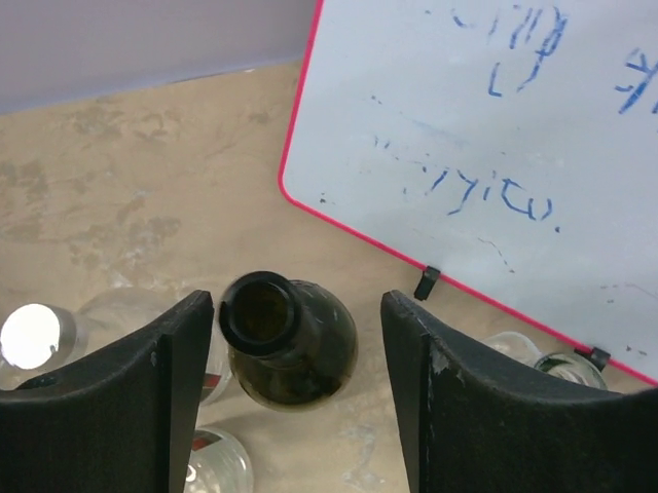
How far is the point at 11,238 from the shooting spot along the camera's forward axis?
18.66 inches

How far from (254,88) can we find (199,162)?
11.2cm

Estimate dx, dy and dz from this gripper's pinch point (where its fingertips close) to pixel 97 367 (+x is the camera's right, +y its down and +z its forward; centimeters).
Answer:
(-3.3, 0.5, -6.8)

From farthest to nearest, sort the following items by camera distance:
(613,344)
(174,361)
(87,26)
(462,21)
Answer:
(87,26), (613,344), (462,21), (174,361)

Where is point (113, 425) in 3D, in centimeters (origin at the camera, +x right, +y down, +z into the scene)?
(-3.4, 2.8, 6.7)

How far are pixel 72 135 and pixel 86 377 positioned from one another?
53.4 cm

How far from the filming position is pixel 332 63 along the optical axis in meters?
0.374

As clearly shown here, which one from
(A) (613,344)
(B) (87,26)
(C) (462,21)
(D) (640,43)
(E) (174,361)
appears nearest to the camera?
(E) (174,361)

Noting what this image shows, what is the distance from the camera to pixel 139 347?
9.2cm

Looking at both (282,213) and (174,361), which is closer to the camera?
(174,361)

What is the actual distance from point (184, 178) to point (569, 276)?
0.388 meters

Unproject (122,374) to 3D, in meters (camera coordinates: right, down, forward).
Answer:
(-0.037, 0.023, 0.077)

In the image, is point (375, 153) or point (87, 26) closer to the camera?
point (375, 153)

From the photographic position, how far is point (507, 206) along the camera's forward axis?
367 millimetres

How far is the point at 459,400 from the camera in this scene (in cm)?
7.8

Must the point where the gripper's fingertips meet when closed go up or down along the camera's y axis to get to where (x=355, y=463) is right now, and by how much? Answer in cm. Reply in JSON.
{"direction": "down", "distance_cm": 17.8}

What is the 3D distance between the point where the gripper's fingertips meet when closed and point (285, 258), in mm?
312

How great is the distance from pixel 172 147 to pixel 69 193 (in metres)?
0.128

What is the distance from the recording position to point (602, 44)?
11.59 inches

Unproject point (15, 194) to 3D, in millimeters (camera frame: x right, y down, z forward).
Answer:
(-362, -60, 491)

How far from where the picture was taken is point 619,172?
0.323 meters

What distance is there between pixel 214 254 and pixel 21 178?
0.257 metres

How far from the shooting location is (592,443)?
4.9 centimetres

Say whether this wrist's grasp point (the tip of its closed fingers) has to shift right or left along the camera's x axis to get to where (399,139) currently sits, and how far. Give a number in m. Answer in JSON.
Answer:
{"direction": "right", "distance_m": 0.069}

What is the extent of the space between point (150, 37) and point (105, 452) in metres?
0.507

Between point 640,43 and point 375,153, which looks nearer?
point 640,43

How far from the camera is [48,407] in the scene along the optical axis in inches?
1.96
